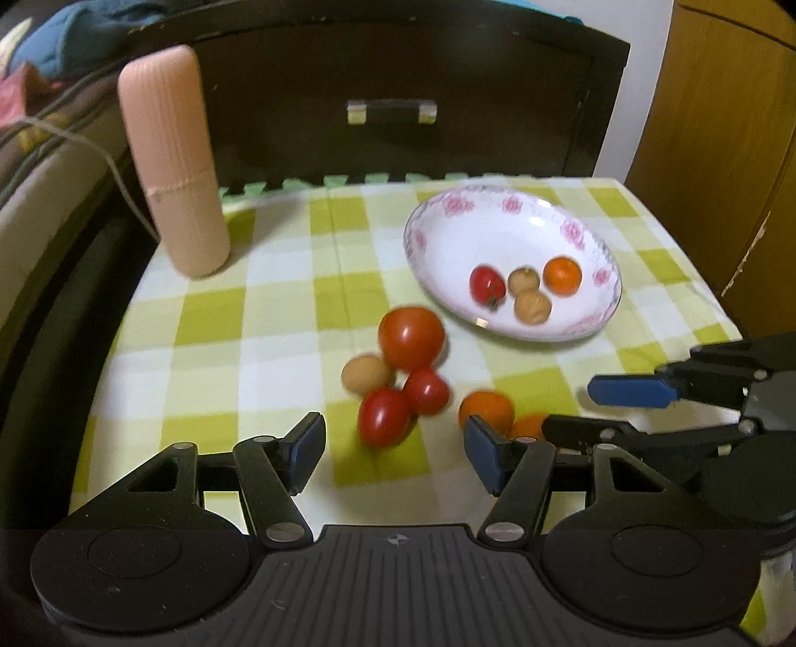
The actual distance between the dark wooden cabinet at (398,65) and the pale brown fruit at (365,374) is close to 30.3 cm.
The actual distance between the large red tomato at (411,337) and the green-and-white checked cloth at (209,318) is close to 16.0 cm.
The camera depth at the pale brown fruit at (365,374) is 22.0 cm.
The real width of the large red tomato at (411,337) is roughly 4.2 cm.
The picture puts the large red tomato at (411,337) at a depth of 22.3 cm.
